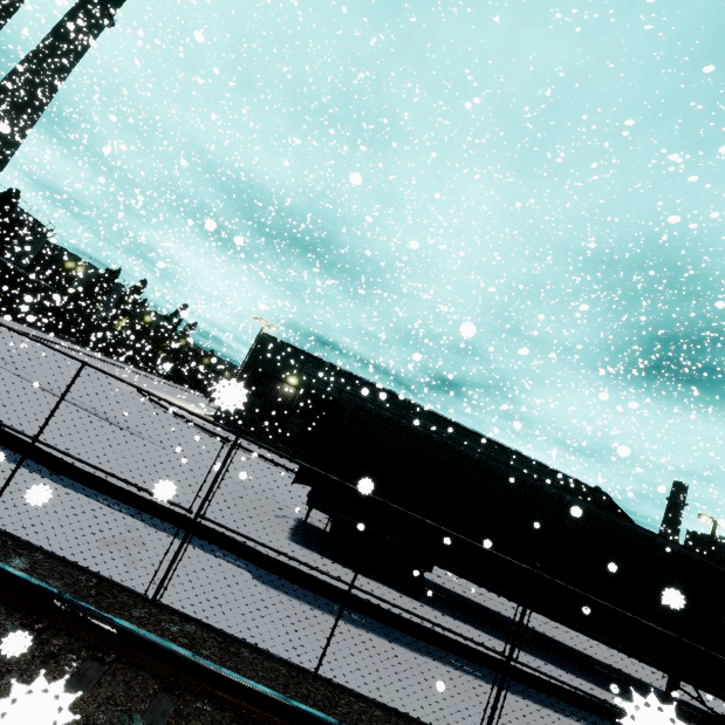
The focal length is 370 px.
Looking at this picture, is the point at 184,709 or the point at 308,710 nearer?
the point at 184,709

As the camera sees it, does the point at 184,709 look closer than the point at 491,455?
Yes

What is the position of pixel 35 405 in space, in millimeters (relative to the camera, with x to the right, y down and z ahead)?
(-8627, 1160, 9783)

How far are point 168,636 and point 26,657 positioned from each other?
1.21 metres

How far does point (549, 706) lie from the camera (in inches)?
292

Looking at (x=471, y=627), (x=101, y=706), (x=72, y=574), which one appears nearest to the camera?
(x=101, y=706)

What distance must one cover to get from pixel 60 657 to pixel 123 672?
0.48m

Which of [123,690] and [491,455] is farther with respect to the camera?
[491,455]

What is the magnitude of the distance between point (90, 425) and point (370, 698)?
10.1 metres

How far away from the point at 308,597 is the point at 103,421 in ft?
29.3

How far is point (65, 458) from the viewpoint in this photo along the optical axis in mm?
7040

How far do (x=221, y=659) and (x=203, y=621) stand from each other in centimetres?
67

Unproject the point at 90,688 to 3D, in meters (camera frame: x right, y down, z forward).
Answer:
(-2.00, 2.40, 2.72)

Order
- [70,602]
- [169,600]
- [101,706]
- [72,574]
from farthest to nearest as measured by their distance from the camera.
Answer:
[169,600], [72,574], [70,602], [101,706]

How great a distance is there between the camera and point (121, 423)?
1269 centimetres

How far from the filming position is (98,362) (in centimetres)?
4027

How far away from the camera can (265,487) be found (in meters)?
14.9

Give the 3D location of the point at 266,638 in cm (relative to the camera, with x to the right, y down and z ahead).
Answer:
(-119, 344, 461)

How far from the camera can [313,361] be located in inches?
1155

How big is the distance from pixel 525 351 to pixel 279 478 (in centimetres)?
1525

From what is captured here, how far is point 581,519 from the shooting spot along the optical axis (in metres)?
9.20

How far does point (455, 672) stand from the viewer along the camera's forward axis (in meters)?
6.96

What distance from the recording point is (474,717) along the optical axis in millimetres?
5066
